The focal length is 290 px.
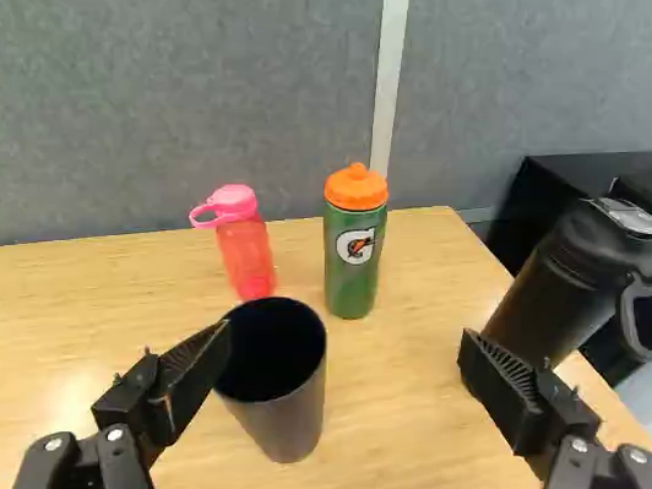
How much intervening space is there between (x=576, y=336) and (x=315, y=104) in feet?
1.659

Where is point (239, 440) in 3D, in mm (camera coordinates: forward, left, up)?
(304, 93, -211)

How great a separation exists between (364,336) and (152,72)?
51.1 centimetres

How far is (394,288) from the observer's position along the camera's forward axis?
478 millimetres

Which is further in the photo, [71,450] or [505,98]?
[505,98]

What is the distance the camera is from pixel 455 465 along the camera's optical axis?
0.277 meters

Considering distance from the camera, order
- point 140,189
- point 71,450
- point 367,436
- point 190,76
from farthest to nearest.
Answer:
point 140,189 > point 190,76 > point 367,436 > point 71,450

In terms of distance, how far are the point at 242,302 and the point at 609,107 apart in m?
0.879

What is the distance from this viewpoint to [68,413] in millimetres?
330

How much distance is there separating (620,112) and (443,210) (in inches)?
18.12

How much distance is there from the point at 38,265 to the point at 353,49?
65.5 cm

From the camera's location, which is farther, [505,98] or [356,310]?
[505,98]

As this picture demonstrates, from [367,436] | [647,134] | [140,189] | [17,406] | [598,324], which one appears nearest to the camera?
[598,324]

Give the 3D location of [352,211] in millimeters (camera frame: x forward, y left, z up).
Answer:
(314, -29, 35)

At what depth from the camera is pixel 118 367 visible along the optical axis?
0.376 meters

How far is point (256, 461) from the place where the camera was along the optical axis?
0.288 meters

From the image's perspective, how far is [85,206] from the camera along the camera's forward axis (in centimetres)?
58.6

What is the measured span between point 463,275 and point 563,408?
0.428m

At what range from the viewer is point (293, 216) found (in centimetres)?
66.9

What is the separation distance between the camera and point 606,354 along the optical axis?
0.483 m

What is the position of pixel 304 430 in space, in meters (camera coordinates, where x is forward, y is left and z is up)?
(0.237, 0.018, -0.158)

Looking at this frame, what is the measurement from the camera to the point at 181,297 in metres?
0.471

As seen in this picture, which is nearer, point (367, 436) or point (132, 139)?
point (367, 436)
